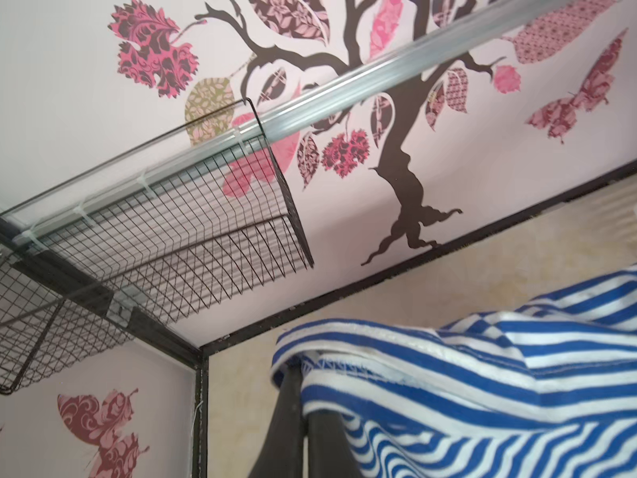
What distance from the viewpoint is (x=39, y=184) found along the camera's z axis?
0.312 m

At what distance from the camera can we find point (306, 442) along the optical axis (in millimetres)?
83

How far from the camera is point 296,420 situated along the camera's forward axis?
68mm

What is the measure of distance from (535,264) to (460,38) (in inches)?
17.48

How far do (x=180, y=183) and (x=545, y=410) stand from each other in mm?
378

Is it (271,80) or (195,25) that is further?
(271,80)

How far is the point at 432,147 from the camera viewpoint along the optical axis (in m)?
0.493

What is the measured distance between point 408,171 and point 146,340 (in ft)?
1.995

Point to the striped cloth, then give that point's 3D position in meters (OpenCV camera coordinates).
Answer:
[494,372], at (0.061, 0.043, 0.099)

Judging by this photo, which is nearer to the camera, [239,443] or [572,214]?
[239,443]

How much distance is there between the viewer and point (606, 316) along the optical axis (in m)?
0.136

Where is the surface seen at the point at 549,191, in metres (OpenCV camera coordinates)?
(0.540, -0.106, 0.659)

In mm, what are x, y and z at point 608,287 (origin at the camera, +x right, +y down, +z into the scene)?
(145, 22, 144)

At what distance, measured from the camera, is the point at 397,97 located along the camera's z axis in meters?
0.408

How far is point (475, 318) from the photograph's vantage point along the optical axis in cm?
12.9

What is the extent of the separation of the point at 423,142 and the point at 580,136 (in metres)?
0.388

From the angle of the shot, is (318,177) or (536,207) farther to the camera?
(536,207)

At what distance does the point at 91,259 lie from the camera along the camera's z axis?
15.94 inches
